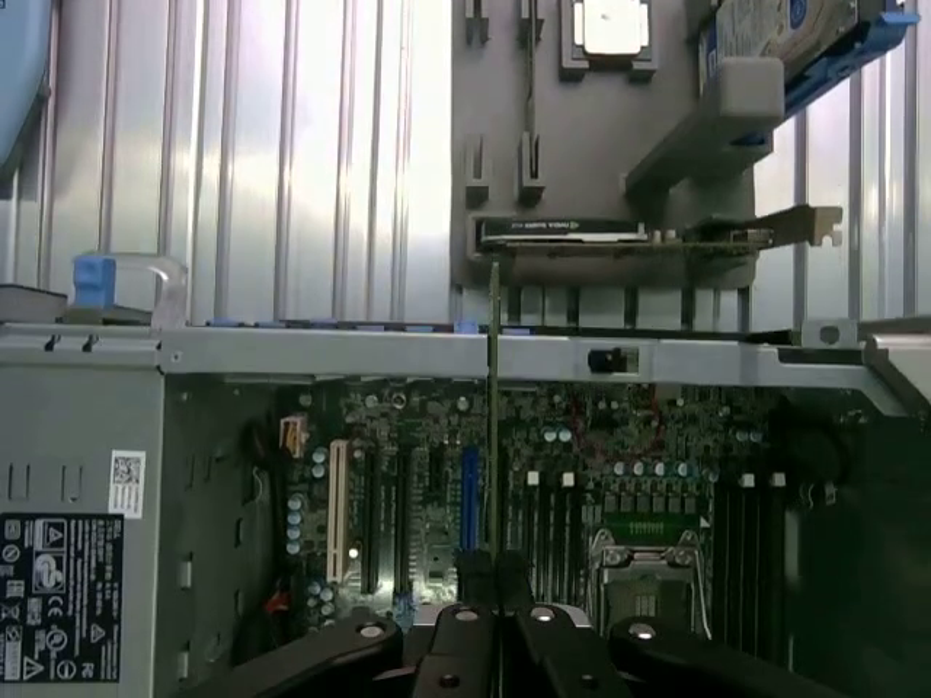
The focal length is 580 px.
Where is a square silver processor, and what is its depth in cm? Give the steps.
Location: (608, 28)
Edge pixels: (573, 28), (648, 28)
Size in the image = 648 − 573 = 75 px
Physical size ≈ 4.9 cm
Depth = focal length × physical size / size in the image = 580 × 4.9 / 75 = 37.9 cm
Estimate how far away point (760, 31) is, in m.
0.31
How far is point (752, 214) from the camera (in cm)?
39.0
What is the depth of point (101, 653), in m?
0.22
